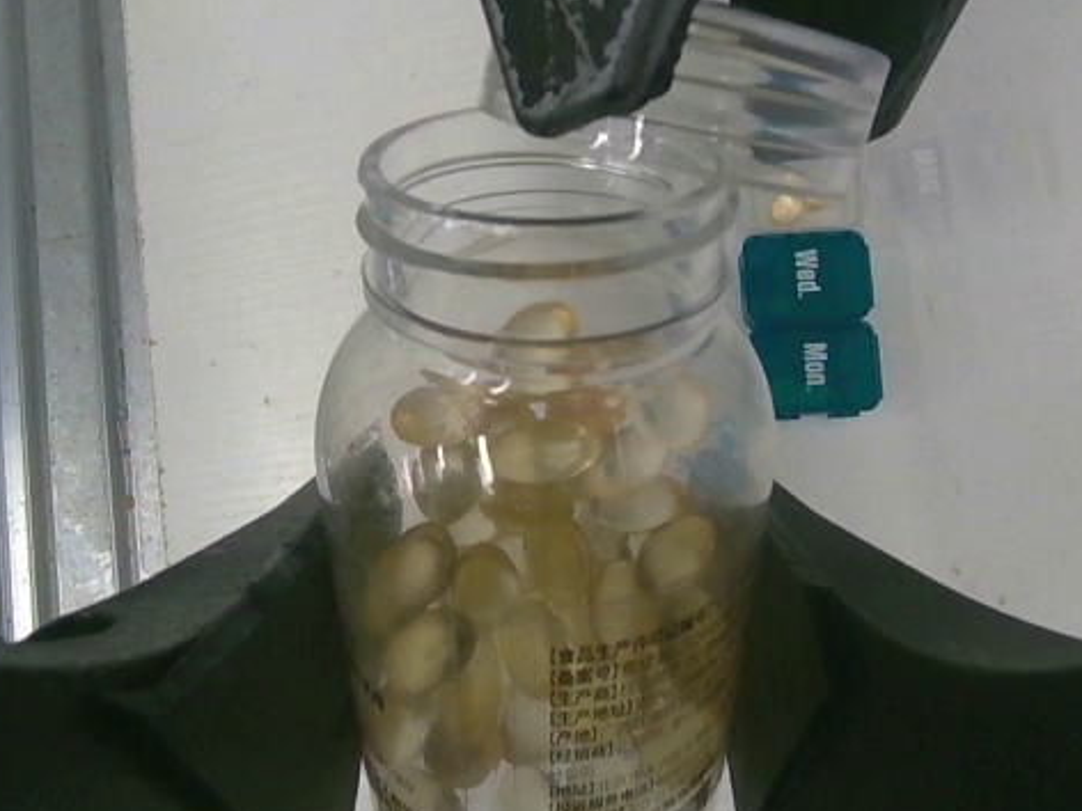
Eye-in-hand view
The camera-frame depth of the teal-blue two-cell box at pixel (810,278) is 27.8 centimetres.
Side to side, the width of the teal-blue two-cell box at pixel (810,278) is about 4.0 centimetres.
